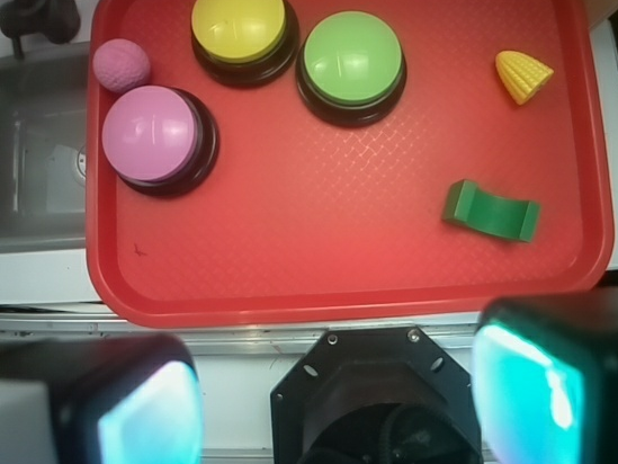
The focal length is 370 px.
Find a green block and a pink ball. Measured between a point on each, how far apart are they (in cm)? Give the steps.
Green block: pixel (490, 210), depth ≈ 28.7 cm
Pink ball: pixel (122, 64), depth ≈ 27.1 cm
Offset in the image plane ≈ 30.3 cm
Depth offset = 28.7 − 27.1 = 1.6 cm
Distance = √(offset in the image plane² + depth offset²) = √(30.3² + 1.6²) = 30.3 cm
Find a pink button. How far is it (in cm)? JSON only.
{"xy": [155, 137], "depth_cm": 26.1}
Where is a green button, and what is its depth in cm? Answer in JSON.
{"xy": [350, 58], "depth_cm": 26.9}
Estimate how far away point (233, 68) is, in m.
0.28
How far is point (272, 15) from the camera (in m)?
0.27
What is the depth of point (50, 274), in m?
0.30
